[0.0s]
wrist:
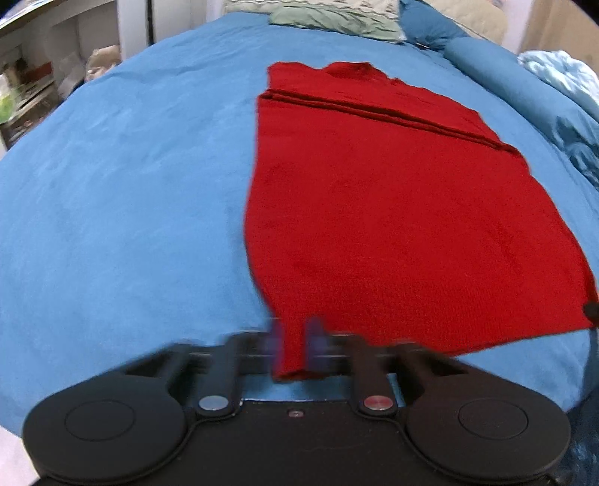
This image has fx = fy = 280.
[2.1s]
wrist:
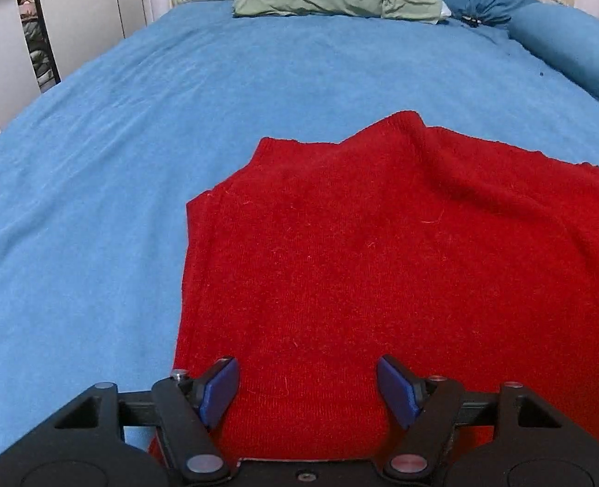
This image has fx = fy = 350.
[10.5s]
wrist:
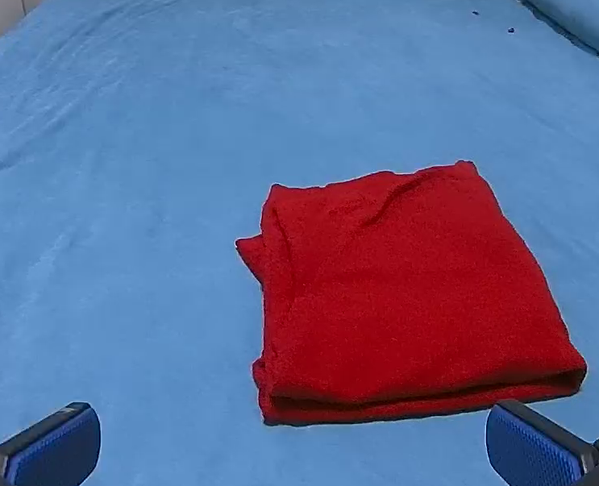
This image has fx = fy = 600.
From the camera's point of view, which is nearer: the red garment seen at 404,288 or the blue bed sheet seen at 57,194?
The red garment.
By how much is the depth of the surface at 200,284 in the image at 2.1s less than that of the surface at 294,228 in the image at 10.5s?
34.7 cm.
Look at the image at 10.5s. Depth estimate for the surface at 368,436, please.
About 36.2 cm.
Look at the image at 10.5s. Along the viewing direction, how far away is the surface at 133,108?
About 75.1 cm.
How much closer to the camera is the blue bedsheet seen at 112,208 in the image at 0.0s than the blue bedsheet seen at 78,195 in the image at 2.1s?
5.1 cm.
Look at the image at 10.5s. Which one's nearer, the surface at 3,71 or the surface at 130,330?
The surface at 130,330.
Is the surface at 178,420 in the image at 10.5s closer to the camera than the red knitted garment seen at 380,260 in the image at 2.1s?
No.
